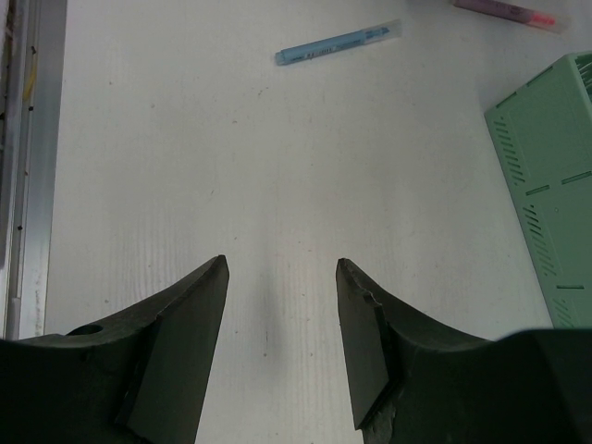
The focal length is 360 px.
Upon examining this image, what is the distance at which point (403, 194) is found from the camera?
30.4 cm

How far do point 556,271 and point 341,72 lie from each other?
242mm

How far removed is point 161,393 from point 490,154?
13.08 inches

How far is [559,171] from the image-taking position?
0.878 ft

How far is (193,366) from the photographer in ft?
0.349

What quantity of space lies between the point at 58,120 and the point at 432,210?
0.307 metres

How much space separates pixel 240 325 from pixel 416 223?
6.44 inches

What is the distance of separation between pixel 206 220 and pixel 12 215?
144 mm

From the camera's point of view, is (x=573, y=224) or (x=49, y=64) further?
(x=49, y=64)

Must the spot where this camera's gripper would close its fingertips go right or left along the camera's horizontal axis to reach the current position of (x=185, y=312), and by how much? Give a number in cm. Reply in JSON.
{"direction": "left", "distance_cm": 2.4}

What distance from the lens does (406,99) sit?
319 millimetres

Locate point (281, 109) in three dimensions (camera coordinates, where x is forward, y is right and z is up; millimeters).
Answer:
(301, -12, 98)

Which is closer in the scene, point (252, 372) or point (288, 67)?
point (252, 372)

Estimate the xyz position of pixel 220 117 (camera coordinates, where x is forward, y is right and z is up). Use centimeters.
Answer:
(29.3, -6.1, 9.0)

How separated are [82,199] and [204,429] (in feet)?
0.623

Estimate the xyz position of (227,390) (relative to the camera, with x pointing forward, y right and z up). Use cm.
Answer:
(26.0, -5.0, -11.8)

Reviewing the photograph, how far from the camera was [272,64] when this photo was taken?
30.7 centimetres

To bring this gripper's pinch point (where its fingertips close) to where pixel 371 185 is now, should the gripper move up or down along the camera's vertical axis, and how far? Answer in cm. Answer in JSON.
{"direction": "up", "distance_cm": 5.1}

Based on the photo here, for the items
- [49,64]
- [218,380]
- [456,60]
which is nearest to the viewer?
[218,380]

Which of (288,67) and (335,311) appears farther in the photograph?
(288,67)

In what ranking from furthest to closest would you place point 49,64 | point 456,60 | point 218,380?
point 456,60 → point 49,64 → point 218,380

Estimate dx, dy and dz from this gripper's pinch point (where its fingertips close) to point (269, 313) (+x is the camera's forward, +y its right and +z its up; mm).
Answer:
(124, -14, -48)

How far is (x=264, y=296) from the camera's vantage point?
0.901ft

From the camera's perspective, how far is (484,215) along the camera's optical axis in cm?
31.1

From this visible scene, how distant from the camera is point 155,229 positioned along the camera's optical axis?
0.892 feet

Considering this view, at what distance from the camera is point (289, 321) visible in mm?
274

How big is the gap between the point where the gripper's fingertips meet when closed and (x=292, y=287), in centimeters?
13.3
